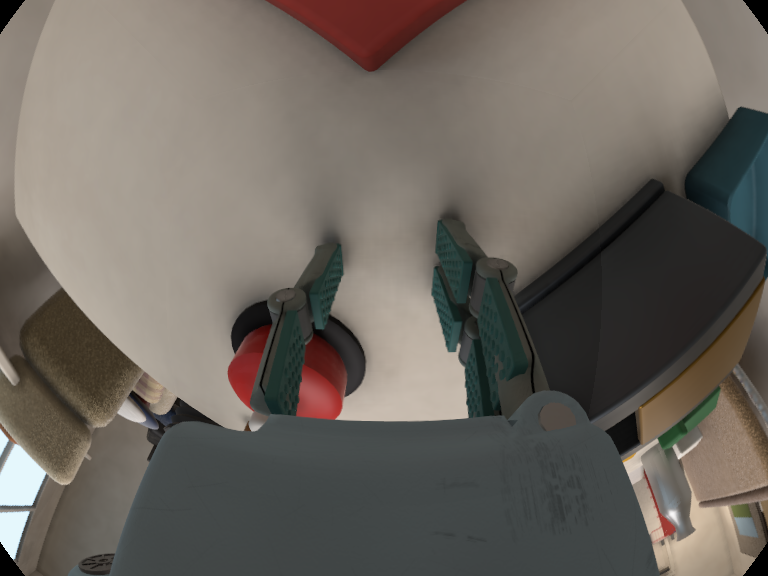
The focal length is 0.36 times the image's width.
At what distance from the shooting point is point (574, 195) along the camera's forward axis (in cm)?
12.1

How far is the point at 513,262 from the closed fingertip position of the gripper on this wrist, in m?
0.074

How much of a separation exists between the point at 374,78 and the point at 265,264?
11.7 centimetres

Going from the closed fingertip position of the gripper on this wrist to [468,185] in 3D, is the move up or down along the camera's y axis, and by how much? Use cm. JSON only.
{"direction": "up", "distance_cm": 4.4}

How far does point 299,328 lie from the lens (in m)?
0.090

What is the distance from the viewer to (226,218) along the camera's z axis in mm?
138

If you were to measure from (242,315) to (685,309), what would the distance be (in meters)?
0.243

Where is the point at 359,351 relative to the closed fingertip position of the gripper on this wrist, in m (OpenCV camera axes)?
(-0.018, 0.048, 0.049)

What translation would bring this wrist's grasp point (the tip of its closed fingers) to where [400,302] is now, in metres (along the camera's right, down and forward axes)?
(0.008, 0.015, 0.033)

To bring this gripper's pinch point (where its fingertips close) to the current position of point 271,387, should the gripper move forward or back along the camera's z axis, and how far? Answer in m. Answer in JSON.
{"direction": "back", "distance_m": 0.067}

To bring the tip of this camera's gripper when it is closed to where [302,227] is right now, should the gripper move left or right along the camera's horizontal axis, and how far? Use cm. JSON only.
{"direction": "left", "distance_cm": 4.5}

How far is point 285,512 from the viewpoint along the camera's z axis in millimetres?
25

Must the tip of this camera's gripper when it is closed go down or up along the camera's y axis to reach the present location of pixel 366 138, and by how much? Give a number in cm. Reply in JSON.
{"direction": "up", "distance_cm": 6.3}

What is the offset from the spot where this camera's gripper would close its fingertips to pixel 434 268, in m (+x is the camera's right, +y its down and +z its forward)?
(0.025, -0.004, 0.015)

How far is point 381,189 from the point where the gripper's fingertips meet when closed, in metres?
0.042

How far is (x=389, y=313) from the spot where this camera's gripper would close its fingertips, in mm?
44

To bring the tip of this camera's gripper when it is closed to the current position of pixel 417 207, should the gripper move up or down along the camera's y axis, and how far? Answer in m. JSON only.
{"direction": "up", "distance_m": 0.034}

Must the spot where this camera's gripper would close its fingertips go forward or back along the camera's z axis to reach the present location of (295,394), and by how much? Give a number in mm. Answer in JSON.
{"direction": "back", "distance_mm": 55}

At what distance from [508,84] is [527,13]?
0.045 metres

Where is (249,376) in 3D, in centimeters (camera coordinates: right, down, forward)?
(-8.0, 5.3, 14.6)
